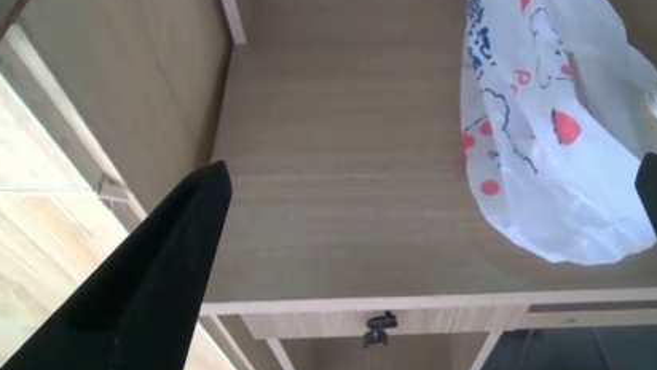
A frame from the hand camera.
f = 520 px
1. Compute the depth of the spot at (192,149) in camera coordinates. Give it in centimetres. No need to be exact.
55 centimetres.
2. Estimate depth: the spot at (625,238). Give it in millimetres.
407 millimetres.
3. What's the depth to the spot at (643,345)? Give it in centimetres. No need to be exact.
108 centimetres.
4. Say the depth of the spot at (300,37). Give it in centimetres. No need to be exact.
65 centimetres.
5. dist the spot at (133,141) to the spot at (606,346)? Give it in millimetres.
1052 millimetres.
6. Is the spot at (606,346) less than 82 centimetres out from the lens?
No.
